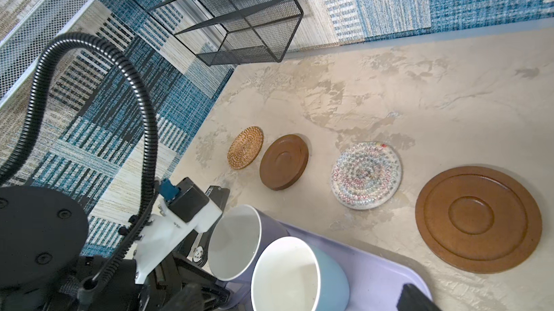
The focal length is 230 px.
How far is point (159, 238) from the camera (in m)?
0.218
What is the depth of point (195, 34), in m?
0.732
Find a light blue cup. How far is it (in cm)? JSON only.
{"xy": [287, 267], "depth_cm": 26.8}
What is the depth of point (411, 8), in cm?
40.5
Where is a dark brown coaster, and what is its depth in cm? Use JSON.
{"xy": [477, 210], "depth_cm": 25.0}
